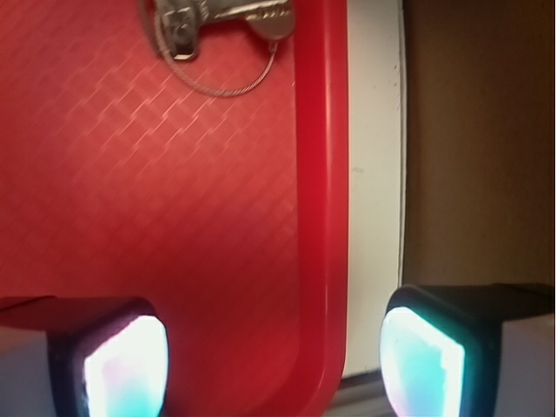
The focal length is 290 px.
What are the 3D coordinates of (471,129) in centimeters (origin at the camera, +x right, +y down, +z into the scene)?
(8.6, -3.5, 11.3)

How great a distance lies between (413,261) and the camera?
0.495ft

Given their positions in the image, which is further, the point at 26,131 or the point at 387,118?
the point at 387,118

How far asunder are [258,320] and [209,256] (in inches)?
1.55

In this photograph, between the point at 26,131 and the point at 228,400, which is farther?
the point at 228,400

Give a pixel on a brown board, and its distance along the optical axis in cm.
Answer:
(478, 139), 11.1 cm

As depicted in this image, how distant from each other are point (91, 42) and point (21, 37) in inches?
1.05

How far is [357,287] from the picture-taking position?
0.496ft

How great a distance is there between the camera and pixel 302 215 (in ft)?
0.426

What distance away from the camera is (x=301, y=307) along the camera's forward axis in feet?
0.452

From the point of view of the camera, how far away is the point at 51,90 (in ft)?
0.329

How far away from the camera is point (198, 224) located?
12.2cm

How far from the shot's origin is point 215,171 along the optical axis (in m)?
0.121

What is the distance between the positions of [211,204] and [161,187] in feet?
0.071

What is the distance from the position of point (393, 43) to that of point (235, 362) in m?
0.175

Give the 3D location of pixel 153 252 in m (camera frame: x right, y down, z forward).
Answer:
(-0.046, 0.017, 0.119)

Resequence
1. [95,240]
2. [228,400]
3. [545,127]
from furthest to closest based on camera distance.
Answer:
[228,400] > [95,240] > [545,127]

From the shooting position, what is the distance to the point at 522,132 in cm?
9.4
